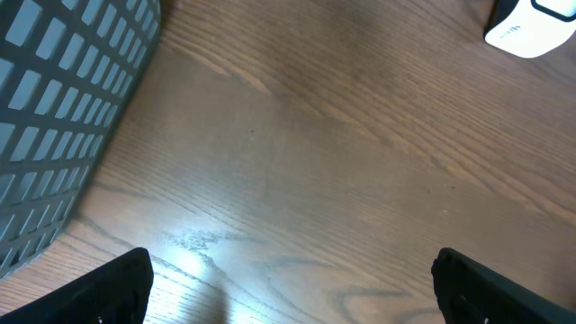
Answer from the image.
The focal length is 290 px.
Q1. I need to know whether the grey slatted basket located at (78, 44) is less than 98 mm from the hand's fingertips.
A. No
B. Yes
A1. A

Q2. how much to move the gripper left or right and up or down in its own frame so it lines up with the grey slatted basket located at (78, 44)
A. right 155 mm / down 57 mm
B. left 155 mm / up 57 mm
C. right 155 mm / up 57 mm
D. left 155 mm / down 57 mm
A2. B

